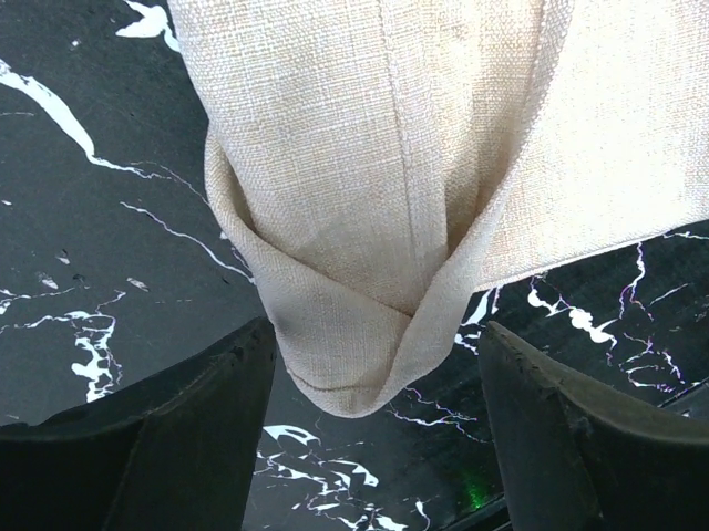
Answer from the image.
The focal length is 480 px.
What distance is the spot at <420, 151> from the camera at?
Depth: 0.125m.
Depth of the spot at <391, 407> from the viewer?
0.220m or so.
The spot at <73, 252> nearer to the lens than the spot at <291, 28>? Return a boolean.
false
Estimate depth: the spot at <352, 45>.
Around 0.110m.
depth from camera for the spot at <37, 82>
Maybe 0.131m.
Can you tell how far the spot at <430, 489> is from the camera?
The camera is 0.264m from the spot at <430, 489>.
